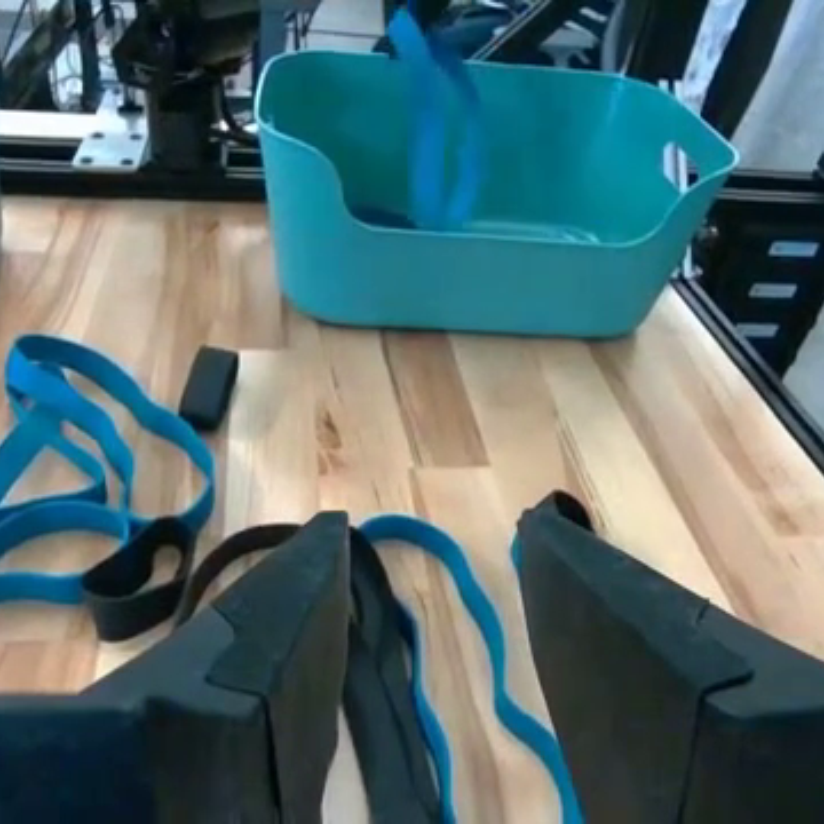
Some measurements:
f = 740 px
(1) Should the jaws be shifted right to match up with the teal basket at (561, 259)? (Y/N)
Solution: Y
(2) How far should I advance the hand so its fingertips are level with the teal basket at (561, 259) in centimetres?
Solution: Close to 33.8 cm.
